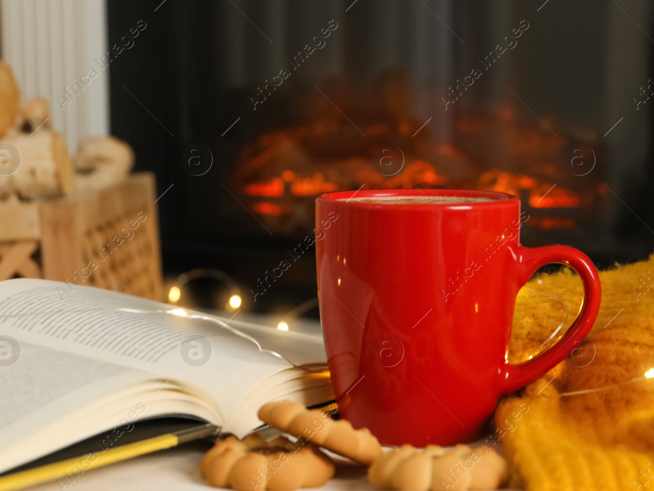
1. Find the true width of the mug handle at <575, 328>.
3.4cm
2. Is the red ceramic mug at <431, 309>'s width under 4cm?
No
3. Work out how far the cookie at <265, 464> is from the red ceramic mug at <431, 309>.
8.7cm
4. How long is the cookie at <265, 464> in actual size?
4.7cm
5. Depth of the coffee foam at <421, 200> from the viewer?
43.9cm
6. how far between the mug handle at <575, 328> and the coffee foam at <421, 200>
8.3cm
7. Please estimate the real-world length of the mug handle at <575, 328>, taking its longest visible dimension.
5.5cm
